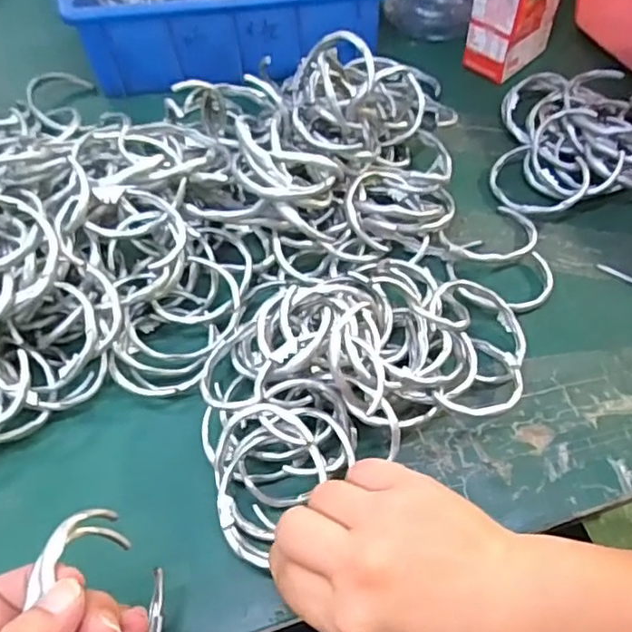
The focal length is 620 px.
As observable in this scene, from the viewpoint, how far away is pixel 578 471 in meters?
0.328

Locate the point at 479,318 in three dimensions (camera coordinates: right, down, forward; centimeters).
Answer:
(10.2, 0.3, 38.4)

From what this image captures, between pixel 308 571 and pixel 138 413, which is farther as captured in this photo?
pixel 138 413

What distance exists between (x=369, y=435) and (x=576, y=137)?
10.65 inches

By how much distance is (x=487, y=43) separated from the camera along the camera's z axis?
1.642ft

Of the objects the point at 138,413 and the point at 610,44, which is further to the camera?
the point at 610,44

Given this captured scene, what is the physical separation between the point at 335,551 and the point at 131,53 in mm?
407

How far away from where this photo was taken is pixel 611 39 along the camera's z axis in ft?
1.704

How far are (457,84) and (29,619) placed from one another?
48.5 cm

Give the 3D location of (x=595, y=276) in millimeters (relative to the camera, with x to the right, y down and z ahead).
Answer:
(182, -25, 399)

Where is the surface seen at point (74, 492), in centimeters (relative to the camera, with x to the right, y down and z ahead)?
(-12.7, 9.4, 32.6)

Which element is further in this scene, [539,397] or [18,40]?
[18,40]

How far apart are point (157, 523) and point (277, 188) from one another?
0.653 feet

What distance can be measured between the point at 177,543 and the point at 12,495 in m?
0.091

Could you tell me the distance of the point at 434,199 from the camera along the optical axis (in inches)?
17.38

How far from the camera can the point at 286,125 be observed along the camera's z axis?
411 mm

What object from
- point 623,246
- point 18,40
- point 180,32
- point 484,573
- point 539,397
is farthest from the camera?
point 18,40

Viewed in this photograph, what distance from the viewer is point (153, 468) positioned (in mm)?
337

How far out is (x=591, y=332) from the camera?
38.1 centimetres

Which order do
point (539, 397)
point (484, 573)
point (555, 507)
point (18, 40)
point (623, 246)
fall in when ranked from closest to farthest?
point (484, 573) < point (555, 507) < point (539, 397) < point (623, 246) < point (18, 40)

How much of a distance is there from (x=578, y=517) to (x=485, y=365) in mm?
100

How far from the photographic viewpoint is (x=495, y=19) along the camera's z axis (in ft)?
1.593

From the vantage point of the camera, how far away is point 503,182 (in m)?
0.452
